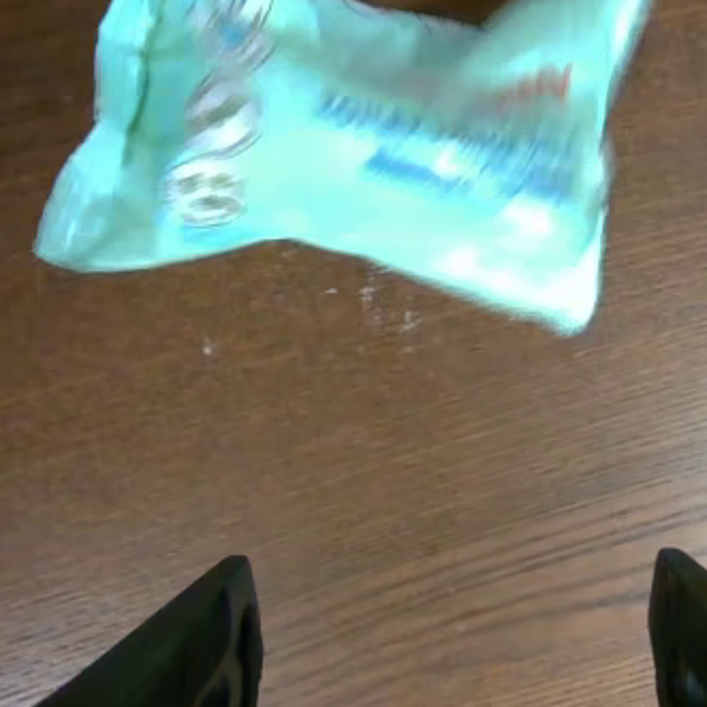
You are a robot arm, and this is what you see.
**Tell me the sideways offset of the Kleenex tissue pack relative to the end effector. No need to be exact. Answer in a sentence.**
Laterally, the Kleenex tissue pack lies away from the gripper tips by 26 millimetres to the left.

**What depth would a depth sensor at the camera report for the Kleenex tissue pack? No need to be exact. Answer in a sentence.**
The Kleenex tissue pack sits 133 millimetres from the camera.

